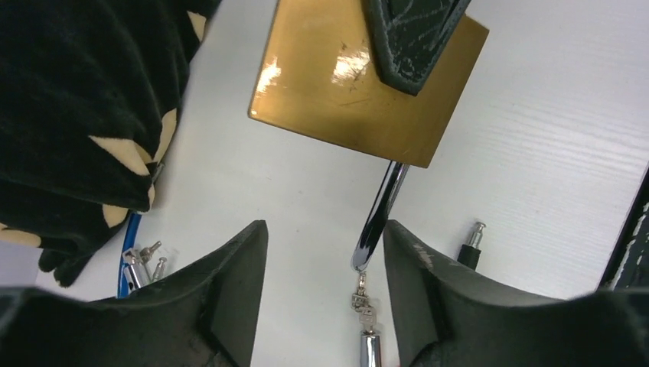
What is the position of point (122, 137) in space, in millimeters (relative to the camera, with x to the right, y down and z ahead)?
(-229, -53, 363)

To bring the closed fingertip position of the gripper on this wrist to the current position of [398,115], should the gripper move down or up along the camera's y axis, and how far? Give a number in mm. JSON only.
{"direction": "up", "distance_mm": 40}

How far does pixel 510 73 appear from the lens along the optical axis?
296 millimetres

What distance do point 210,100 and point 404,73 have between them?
0.386 meters

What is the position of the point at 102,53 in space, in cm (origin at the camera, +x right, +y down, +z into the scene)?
(-23.3, -13.6, 33.6)

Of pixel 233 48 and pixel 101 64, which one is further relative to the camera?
pixel 233 48

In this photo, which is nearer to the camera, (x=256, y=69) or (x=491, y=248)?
(x=491, y=248)

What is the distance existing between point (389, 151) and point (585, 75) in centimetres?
27.0

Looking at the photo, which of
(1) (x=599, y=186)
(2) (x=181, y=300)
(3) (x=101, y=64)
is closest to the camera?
(2) (x=181, y=300)

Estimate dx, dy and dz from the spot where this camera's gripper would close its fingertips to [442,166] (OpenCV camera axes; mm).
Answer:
(109, -36, 165)

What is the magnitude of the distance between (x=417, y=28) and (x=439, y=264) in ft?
0.215

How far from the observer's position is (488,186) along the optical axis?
0.298 metres

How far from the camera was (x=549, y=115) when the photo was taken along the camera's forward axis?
283 millimetres

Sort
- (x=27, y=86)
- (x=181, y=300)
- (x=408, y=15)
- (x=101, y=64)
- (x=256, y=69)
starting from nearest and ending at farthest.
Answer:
(x=181, y=300) < (x=408, y=15) < (x=27, y=86) < (x=101, y=64) < (x=256, y=69)

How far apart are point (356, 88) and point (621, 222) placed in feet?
0.932

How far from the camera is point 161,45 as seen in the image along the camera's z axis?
383mm

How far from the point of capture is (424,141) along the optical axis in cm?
11.0

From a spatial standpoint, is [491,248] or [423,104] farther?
[491,248]

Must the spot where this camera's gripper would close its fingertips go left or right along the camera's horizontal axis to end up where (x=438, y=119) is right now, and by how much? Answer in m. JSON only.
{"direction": "right", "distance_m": 0.038}

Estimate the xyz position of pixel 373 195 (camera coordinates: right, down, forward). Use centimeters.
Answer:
(4.5, 1.1, 33.8)

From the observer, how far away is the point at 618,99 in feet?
0.870

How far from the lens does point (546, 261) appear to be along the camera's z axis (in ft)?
0.911

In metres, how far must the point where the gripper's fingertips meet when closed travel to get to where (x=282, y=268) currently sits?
0.242

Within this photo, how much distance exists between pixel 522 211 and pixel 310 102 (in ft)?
0.861

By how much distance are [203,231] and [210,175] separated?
2.82 inches

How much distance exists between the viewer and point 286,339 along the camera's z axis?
366 mm

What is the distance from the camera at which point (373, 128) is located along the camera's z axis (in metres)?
0.102
